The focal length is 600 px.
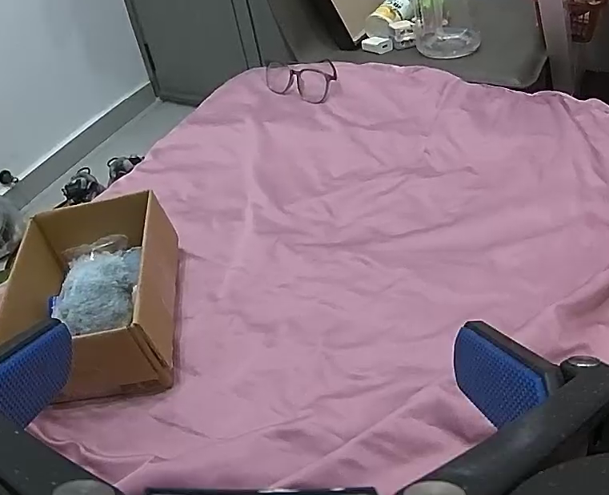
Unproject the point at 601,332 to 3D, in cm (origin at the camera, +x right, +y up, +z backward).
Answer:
(27.1, -8.2, -49.6)

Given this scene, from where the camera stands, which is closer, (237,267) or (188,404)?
(188,404)

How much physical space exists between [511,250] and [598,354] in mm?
150

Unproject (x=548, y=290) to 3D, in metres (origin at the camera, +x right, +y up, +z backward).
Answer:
(0.233, -0.045, -0.539)

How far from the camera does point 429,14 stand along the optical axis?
98.5 cm

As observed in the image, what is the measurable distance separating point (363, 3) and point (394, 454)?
37.30 inches

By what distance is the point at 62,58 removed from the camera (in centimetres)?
170.2

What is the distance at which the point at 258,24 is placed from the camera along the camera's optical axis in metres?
1.646

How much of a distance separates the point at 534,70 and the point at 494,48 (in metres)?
0.108

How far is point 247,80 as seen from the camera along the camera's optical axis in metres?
0.984

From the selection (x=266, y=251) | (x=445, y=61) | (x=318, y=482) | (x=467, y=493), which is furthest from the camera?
(x=445, y=61)

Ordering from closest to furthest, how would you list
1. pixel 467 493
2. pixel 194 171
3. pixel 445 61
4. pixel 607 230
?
pixel 467 493, pixel 607 230, pixel 194 171, pixel 445 61

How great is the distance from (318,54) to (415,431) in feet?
2.669

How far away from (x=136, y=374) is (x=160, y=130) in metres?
1.517

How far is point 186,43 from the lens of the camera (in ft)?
6.079

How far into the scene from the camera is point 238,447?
47.2 cm

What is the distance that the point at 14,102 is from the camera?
1.601m

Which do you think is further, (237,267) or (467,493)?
(237,267)

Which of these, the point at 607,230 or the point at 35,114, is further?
the point at 35,114

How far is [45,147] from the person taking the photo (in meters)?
1.739

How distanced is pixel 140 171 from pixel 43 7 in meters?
1.104

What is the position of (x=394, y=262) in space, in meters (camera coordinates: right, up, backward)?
(0.093, -0.016, -0.611)

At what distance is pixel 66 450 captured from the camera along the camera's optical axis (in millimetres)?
519
